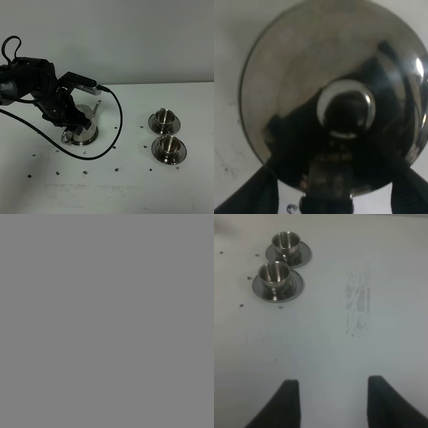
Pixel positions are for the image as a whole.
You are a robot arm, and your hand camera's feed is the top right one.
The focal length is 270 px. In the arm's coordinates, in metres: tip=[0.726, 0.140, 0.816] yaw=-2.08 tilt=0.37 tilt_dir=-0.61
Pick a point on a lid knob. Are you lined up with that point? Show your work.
Lid knob: pixel (345, 109)
Spot straight below the gripper: (336, 174)
Error right in the picture ≈ 0.001 m
Error up in the picture ≈ 0.031 m
Picture right, in the arm's axes = (cos(yaw), sin(yaw)) = (cos(-2.08), sin(-2.08)) = (-0.487, -0.873)
Picture up, in the arm's axes = (-sin(yaw), cos(yaw)) = (0.873, -0.487)
Move = error right × picture right + error up × picture up = 0.001 × (-0.487, -0.873) + 0.031 × (0.873, -0.487) = (0.027, -0.016) m
Target = tip + move = (0.726, 0.140) + (0.027, -0.016) = (0.753, 0.124) m
Distance to move = √(0.027² + (-0.016)²) = 0.031 m
Lined up (within 0.02 m)? 0.031 ≥ 0.02, so no
